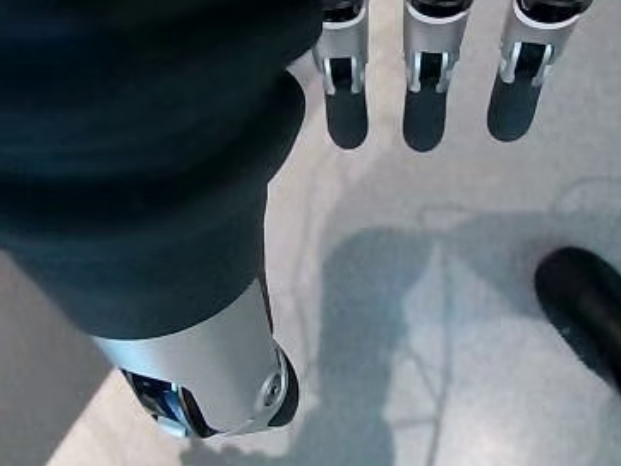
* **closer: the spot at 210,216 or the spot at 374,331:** spot at 210,216
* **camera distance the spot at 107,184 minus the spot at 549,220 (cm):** -43.2
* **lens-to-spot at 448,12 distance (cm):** 15.3
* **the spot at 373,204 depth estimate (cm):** 58.1
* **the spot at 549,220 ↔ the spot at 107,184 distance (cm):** 50.5
